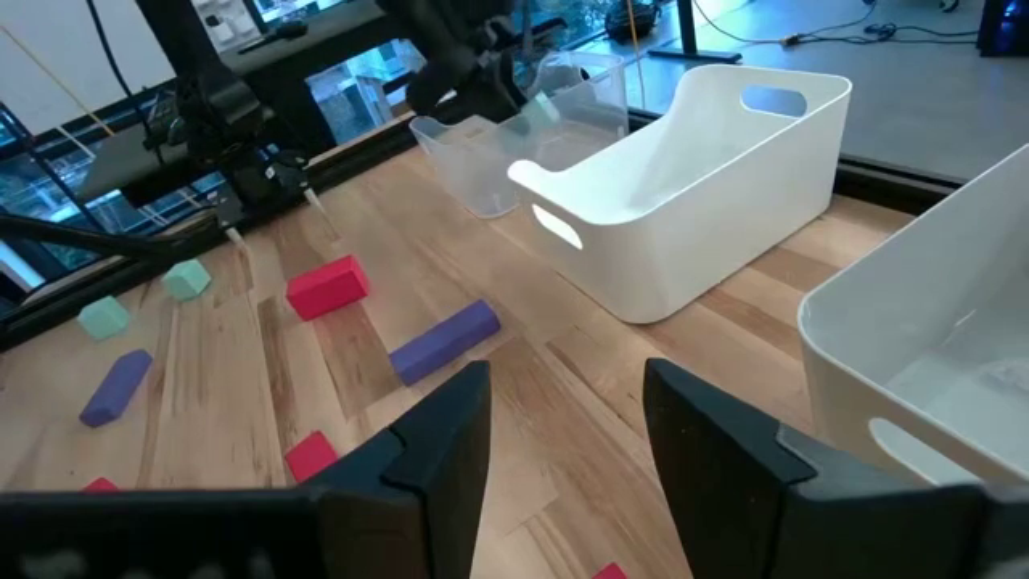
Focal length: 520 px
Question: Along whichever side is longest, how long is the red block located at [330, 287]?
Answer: 65 mm

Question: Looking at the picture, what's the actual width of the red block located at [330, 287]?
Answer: 37 mm

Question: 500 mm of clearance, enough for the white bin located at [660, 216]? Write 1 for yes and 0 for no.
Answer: 1

